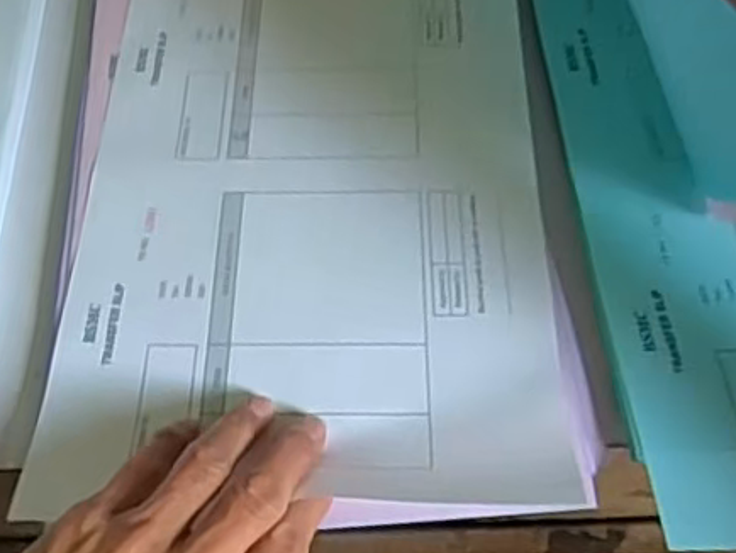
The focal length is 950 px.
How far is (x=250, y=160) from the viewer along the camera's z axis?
464 mm

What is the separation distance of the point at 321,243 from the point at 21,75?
20.4 cm

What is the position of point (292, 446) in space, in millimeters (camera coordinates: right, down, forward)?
(-28, 63, 354)

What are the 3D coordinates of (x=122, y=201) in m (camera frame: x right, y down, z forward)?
(-0.118, -0.036, 0.450)

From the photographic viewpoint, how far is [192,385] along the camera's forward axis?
15.65 inches

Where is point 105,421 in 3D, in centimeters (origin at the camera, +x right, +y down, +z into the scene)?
(-10.8, 6.0, 38.8)

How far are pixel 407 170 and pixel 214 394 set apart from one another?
147mm

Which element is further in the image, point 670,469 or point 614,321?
point 614,321

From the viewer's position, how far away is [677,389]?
15.57 inches

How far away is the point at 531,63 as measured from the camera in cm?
49.8

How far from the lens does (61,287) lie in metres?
0.427

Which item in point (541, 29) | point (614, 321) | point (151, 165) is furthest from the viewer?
point (541, 29)

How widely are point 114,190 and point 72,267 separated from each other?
4.5 cm

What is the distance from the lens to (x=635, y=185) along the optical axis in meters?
0.456

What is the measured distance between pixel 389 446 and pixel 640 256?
14.7 cm

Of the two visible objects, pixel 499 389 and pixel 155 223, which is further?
pixel 155 223

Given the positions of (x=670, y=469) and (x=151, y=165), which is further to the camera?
(x=151, y=165)

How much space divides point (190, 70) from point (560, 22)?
201 mm

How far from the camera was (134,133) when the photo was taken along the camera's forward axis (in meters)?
0.474

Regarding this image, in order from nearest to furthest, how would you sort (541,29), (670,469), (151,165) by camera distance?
(670,469) < (151,165) < (541,29)

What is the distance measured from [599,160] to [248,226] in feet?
0.567

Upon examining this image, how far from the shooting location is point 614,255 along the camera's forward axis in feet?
1.421

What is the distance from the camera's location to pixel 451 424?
0.384 metres
